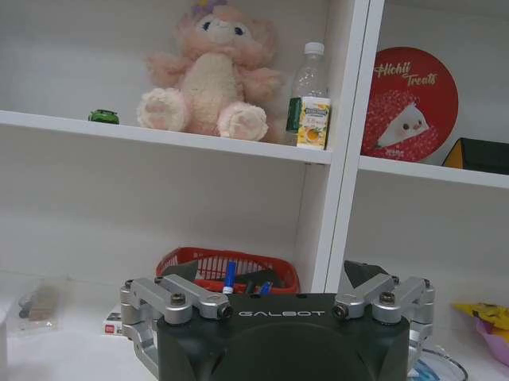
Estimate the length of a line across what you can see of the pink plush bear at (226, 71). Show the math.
Physical size ≈ 23.7 cm
Edge pixels: (148, 62), (281, 78)
Apparent size = √((281 - 148)² + (78 - 62)²) = 134 px
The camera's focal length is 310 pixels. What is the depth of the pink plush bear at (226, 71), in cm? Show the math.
Depth = focal length · physical size / apparent size = 310 · 23.7 / 134 = 54.8 cm
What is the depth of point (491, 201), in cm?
67.6
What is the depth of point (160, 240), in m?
0.698
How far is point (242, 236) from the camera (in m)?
0.695
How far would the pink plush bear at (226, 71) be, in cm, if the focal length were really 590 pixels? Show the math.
Depth = focal length · physical size / apparent size = 590 · 23.7 / 134 = 104.4 cm
